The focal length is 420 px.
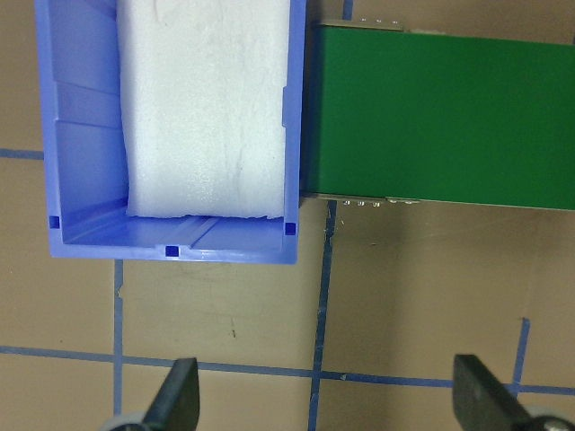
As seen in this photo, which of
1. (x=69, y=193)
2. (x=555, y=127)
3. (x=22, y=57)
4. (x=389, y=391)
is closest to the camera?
(x=69, y=193)

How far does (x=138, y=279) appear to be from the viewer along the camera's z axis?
0.478 metres

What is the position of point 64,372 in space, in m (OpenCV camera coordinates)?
(-0.274, 0.190, 0.500)

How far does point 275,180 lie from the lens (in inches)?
16.42

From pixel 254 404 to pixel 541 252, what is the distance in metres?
0.377

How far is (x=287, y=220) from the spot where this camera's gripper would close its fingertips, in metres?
0.182

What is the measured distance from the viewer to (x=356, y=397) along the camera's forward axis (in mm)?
500

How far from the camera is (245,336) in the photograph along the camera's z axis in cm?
48.8

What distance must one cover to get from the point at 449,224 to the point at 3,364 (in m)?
0.553

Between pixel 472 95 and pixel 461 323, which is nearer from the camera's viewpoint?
pixel 472 95

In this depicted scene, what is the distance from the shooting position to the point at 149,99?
0.406 metres

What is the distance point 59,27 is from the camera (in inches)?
12.69

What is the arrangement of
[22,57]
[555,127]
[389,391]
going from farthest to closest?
1. [389,391]
2. [22,57]
3. [555,127]

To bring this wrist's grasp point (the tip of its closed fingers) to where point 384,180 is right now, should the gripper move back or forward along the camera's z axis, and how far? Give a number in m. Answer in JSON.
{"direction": "forward", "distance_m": 0.238}

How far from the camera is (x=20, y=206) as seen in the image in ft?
1.526

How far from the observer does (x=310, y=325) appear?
0.484 metres

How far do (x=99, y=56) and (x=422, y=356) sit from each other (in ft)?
1.536

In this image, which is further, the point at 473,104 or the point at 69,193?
the point at 473,104

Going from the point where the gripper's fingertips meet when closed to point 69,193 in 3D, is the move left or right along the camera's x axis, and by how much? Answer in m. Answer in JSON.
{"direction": "left", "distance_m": 0.195}

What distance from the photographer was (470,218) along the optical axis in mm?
460

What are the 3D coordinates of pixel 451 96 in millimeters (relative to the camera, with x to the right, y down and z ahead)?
(148, -109, 384)

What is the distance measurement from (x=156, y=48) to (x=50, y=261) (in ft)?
0.887

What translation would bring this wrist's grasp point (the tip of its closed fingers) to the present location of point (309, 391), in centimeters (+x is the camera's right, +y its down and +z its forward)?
(1.0, 15.4, 33.9)

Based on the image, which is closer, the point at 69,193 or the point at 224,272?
the point at 69,193

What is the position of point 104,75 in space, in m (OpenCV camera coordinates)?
(-0.175, -0.130, 0.388)

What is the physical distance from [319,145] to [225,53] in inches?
5.01

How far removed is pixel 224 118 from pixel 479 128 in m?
0.242
